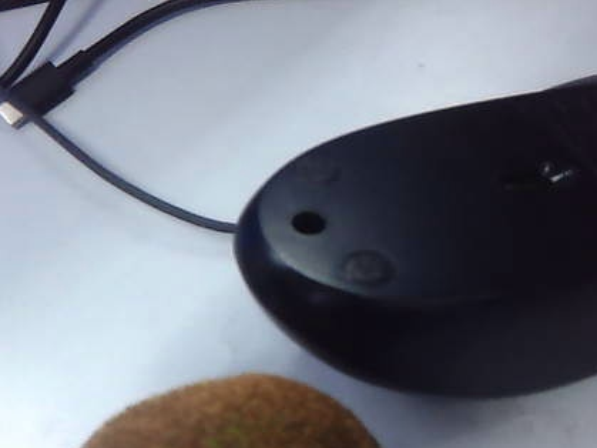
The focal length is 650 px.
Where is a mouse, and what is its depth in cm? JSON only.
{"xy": [507, 246], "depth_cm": 10.9}
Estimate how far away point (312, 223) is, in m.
0.12
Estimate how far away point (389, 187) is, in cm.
11.7
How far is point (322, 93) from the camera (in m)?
0.19
